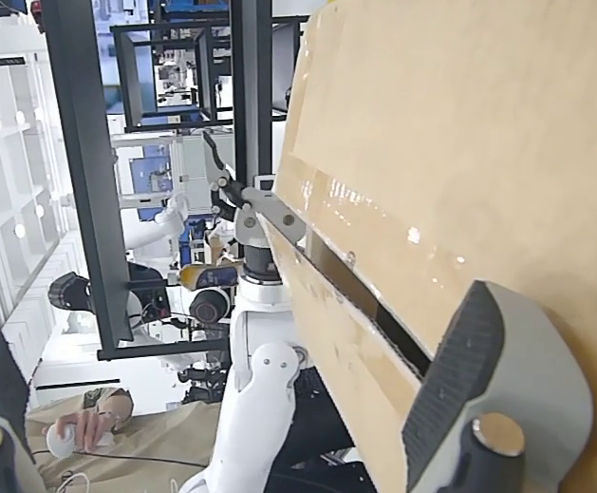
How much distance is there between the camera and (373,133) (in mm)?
200

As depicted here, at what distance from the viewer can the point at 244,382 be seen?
505 millimetres

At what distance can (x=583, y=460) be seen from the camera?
87 mm

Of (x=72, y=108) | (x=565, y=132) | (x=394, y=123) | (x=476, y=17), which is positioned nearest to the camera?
(x=565, y=132)

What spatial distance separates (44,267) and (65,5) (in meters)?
5.581

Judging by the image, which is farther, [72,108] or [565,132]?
[72,108]

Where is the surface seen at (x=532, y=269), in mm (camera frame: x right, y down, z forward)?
(52, 6, 107)

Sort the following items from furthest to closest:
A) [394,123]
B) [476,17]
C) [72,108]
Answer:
[72,108], [394,123], [476,17]

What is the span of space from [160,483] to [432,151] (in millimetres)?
986

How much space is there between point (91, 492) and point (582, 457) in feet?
3.540

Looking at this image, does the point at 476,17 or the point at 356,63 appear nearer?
the point at 476,17

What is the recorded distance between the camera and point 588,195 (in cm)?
9.6

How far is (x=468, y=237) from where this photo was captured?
0.433 ft

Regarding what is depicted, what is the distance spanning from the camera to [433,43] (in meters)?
0.157

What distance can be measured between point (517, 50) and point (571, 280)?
60 millimetres

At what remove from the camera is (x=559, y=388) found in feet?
0.270

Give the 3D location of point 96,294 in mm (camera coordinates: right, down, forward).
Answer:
(-390, 104, 825)

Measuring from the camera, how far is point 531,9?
115mm

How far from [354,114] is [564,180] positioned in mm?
134

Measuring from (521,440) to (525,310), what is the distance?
2.8 cm

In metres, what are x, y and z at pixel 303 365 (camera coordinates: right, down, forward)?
(0.000, 0.141, 0.510)

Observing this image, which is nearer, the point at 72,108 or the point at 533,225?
the point at 533,225

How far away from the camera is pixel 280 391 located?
498 mm
